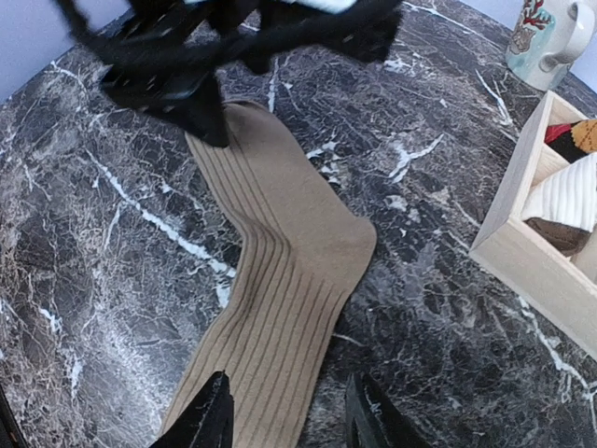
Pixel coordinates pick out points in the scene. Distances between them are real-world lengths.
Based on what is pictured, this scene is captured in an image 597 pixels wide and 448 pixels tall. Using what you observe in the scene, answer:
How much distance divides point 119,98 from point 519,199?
0.224 m

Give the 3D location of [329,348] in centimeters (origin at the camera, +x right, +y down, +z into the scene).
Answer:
(2.3, 7.1, 17.4)

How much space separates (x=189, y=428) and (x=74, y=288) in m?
0.191

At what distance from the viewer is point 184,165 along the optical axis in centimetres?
23.5

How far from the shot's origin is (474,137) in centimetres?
23.5

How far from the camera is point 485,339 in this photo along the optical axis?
0.167m

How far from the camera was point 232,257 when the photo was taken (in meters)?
0.201

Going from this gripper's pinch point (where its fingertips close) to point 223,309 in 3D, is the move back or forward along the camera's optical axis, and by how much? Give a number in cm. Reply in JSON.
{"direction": "forward", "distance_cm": 9.3}

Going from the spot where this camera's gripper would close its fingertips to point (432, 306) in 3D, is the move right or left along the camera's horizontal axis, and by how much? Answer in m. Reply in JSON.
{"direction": "right", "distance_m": 0.088}

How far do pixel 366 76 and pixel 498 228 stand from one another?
189 millimetres

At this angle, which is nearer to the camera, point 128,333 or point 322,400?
point 322,400

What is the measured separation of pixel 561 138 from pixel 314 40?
203mm

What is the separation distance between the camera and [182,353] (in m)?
0.176

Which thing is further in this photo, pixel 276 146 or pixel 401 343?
pixel 276 146

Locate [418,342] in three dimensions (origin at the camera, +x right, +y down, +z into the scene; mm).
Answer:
(77, 70, 171)

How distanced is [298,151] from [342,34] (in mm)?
124

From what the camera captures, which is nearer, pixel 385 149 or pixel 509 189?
pixel 509 189

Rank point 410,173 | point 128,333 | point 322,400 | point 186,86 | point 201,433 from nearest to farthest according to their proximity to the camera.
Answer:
point 201,433
point 186,86
point 322,400
point 128,333
point 410,173

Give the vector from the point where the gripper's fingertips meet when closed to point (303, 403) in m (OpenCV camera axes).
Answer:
(0.007, 0.048, 0.067)

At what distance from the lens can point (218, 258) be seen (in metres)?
0.202

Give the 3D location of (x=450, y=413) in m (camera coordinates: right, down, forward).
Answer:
(0.095, 0.111, 0.151)

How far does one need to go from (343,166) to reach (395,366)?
140mm

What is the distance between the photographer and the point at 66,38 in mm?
348

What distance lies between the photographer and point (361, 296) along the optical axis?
186 millimetres

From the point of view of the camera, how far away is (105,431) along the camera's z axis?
15.2 centimetres

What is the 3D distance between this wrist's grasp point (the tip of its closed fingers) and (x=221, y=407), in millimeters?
24

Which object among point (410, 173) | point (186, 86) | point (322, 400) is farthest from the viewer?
point (410, 173)
